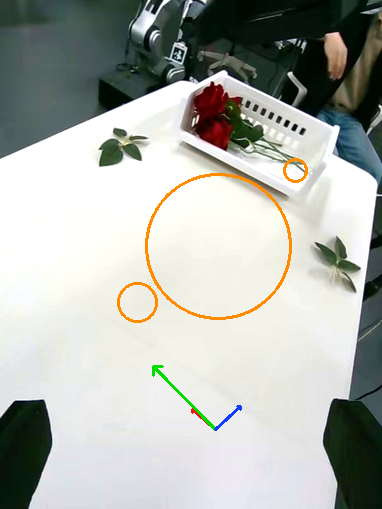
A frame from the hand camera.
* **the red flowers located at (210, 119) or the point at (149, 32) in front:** The red flowers located at (210, 119)
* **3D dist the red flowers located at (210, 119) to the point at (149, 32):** 155 centimetres
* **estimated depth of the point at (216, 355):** 44 centimetres
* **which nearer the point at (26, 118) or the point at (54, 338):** The point at (54, 338)
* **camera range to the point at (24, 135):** 190 centimetres
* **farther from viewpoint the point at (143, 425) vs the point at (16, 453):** The point at (143, 425)
